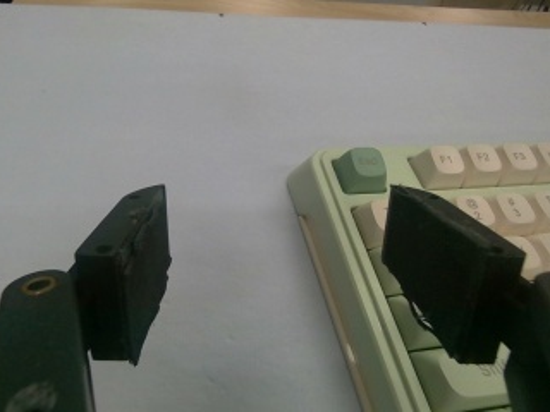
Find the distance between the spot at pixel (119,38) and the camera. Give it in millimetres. 275 millimetres
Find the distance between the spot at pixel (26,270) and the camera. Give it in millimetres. 142 millimetres
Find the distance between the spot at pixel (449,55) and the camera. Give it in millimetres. 337 millimetres
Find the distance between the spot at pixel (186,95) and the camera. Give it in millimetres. 239 millimetres
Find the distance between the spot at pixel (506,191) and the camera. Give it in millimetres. 176 millimetres
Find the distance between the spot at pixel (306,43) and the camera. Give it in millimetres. 311 millimetres
